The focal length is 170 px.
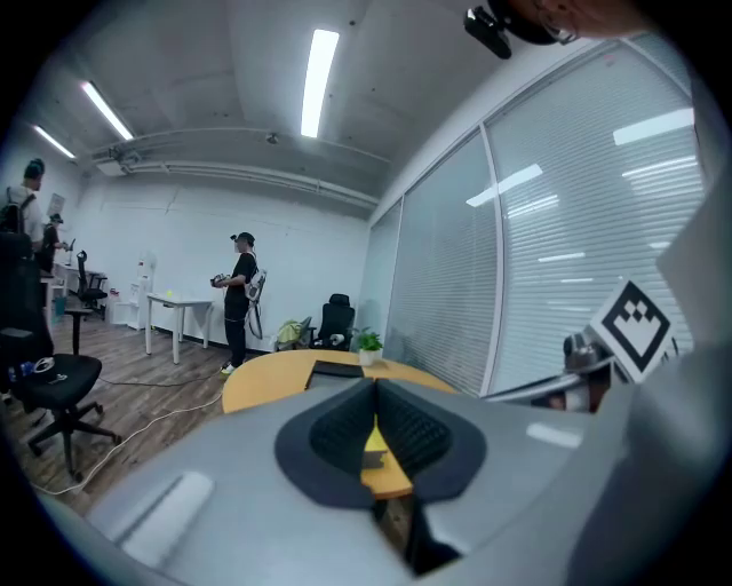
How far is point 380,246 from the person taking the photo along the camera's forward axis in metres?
2.229

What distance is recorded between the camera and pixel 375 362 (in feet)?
3.463

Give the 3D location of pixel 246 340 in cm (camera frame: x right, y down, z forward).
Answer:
(-193.5, 76.7, 235.0)

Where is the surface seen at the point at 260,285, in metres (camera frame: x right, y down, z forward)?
(-1.314, -0.081, 1.891)

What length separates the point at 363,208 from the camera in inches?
120.03

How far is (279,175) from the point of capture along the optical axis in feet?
6.740

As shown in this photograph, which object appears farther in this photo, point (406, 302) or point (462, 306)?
point (406, 302)

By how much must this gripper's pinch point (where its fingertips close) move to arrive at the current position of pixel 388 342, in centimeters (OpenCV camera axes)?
(17.6, 42.1, 146.1)

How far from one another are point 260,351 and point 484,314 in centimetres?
294.3

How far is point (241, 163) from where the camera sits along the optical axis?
2.212 m

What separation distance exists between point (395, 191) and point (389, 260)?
3.154ft

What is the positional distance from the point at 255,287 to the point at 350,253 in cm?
161.6

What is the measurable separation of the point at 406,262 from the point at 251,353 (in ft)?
8.811

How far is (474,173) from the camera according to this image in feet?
2.788

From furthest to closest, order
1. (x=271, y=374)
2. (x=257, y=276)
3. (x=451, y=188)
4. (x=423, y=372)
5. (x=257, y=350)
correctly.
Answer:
(x=257, y=350) > (x=257, y=276) > (x=451, y=188) > (x=423, y=372) > (x=271, y=374)

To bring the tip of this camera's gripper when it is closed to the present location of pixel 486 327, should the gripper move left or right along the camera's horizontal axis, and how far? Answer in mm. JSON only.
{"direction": "right", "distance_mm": 534}

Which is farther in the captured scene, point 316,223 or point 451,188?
point 316,223

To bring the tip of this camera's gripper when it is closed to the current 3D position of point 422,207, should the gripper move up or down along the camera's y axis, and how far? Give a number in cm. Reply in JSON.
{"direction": "up", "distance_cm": 79.8}

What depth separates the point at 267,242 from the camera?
2.495 metres

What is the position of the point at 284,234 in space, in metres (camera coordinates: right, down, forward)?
(-1.386, -0.957, 2.590)

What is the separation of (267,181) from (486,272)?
3.007m

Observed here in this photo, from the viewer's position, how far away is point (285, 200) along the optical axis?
2601mm

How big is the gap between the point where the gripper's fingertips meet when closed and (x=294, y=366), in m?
0.798

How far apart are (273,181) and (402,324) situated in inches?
105.41

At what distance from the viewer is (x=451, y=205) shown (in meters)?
1.041

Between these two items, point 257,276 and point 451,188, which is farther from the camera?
point 257,276

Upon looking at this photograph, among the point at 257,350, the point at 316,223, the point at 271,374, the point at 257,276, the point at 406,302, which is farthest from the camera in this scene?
the point at 316,223
